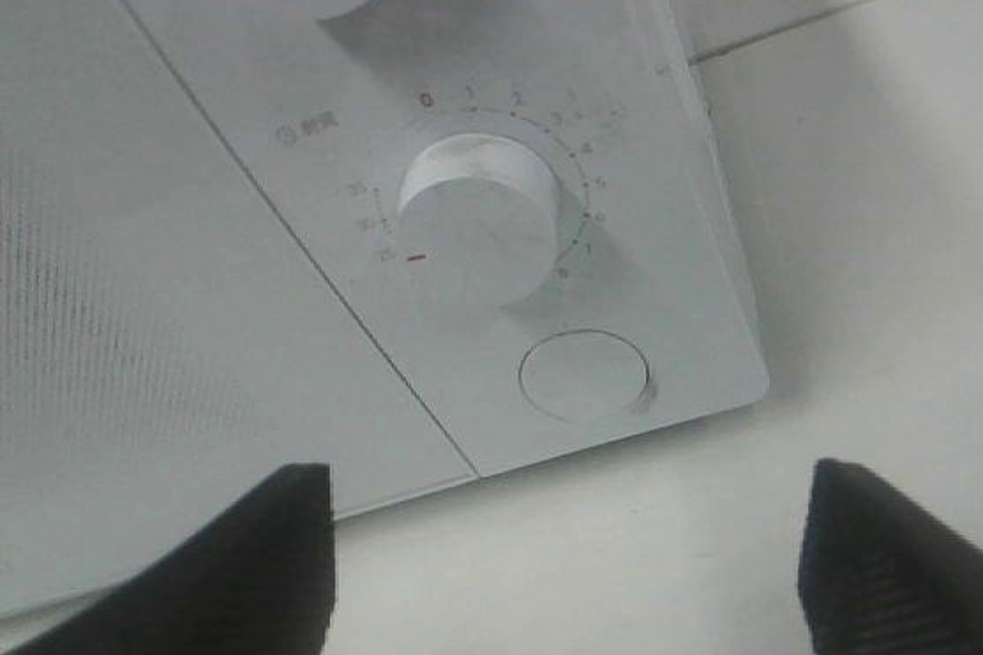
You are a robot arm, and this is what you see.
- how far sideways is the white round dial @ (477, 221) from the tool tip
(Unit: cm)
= left: 1.7
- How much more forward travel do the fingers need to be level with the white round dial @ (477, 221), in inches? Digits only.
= 3.1
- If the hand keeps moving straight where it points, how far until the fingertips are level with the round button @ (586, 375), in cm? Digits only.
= 11.4
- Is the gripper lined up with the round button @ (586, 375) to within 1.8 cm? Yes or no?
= No.
